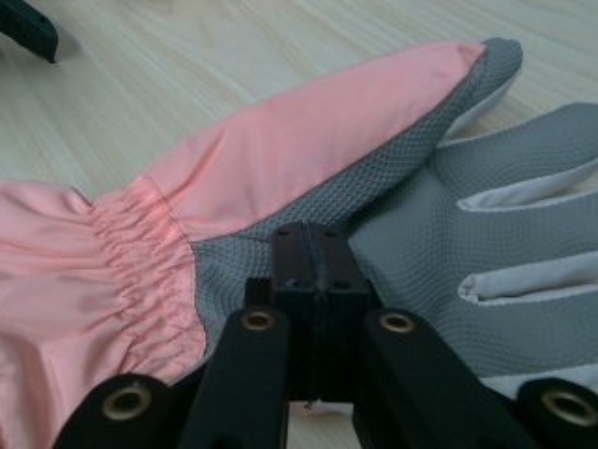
farther target (pixel (327,40), pixel (324,289)): Pixel (327,40)
the grey fabric at (389,225) z distance from camera: 5.0 inches
depth of pixel (516,247): 5.0 inches
point-to-point distance the grey fabric at (389,225)–pixel (578,423): 3.0 inches
pixel (193,352) observed depth: 4.1 inches
